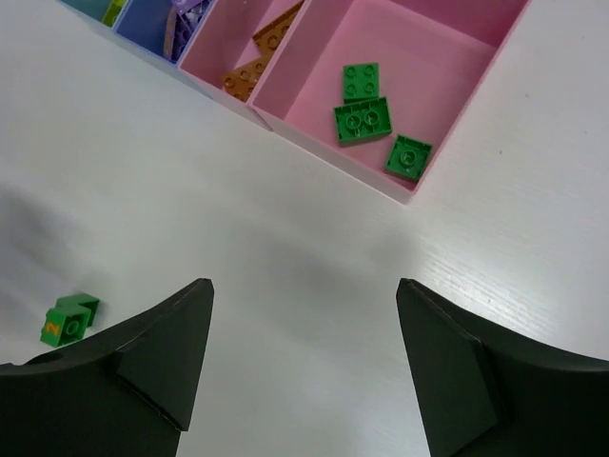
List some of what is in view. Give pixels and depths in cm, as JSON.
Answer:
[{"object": "wide pink bin", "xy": [447, 67], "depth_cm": 33.4}, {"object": "narrow pink bin", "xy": [233, 43], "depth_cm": 35.4}]

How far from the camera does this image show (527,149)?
0.32 meters

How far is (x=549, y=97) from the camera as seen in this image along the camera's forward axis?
12.59 inches

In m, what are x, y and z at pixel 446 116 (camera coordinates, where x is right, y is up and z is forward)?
(0.120, 0.104, 0.331)

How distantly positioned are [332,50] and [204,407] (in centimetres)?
37.0

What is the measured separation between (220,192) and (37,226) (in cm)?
22.4

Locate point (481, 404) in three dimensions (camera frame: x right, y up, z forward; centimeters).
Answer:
(3.6, -3.6, 7.9)

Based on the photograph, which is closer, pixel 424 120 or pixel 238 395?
pixel 424 120

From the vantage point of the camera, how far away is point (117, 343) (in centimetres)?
8.4

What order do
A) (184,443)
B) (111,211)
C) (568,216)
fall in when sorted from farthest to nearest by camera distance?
(111,211)
(184,443)
(568,216)

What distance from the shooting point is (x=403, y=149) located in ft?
1.07

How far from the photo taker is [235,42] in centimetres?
35.6

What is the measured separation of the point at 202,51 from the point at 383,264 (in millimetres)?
247

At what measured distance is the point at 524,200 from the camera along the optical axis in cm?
31.9

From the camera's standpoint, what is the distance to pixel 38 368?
6.4 cm

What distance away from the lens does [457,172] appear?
13.04 inches

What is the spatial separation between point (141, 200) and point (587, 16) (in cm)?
44.8

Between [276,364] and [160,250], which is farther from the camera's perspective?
[160,250]
